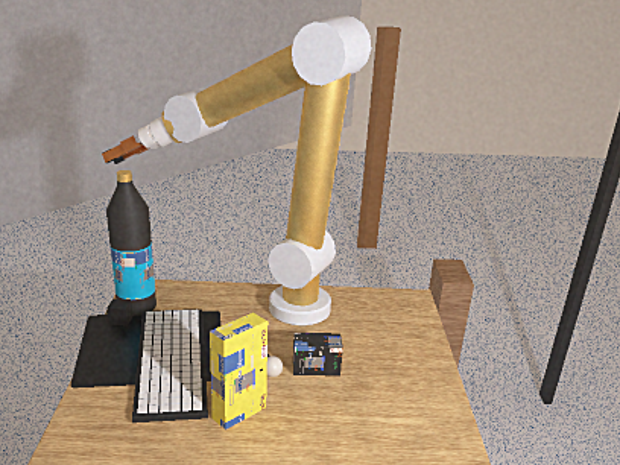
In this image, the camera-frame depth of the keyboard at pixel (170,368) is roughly 1.20 meters.
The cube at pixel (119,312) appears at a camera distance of 1.35 meters.
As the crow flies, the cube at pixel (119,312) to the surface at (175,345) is 0.17 meters.
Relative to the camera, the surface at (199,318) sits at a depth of 1.38 meters.
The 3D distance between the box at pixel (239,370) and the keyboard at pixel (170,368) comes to 0.22 meters.
